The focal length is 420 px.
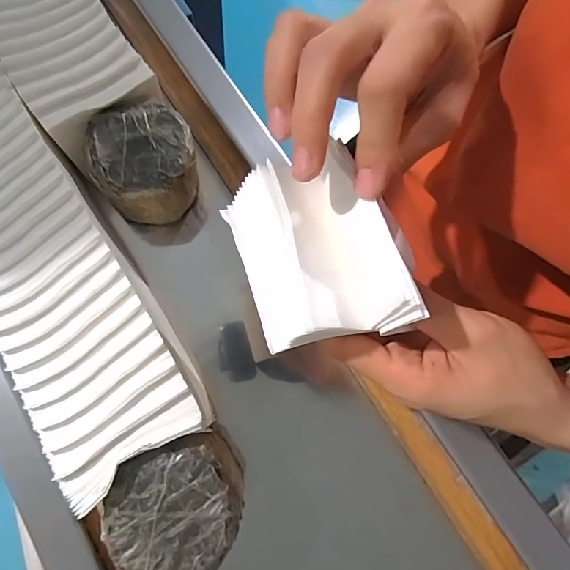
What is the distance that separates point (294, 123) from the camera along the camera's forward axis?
17.5cm

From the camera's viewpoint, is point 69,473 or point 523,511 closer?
point 69,473

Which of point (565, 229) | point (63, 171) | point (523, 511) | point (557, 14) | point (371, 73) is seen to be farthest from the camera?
point (523, 511)

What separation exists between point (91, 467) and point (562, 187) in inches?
12.19

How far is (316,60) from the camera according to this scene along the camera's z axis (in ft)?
0.550

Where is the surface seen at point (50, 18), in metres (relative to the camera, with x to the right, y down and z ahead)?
(-0.190, -0.216, 0.307)

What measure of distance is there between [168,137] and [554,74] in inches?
9.70

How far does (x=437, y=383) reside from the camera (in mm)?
226

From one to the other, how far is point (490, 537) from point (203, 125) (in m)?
0.396

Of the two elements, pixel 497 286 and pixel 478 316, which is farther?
pixel 497 286

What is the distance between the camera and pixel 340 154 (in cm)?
20.5

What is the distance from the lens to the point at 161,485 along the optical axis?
0.891 ft

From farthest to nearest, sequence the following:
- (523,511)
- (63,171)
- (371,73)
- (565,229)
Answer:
(523,511) → (63,171) → (565,229) → (371,73)

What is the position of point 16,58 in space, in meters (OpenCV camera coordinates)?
(-0.213, -0.179, 0.300)

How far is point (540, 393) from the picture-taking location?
228 mm

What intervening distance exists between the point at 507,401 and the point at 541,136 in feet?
0.446

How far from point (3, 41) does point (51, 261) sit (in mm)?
190

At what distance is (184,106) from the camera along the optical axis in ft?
1.215

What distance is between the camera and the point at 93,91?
30.1 cm

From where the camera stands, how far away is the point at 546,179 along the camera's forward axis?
9.30 inches

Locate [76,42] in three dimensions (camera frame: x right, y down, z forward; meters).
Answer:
(-0.166, -0.193, 0.304)

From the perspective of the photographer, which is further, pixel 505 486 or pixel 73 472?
pixel 505 486

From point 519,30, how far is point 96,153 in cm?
28.6
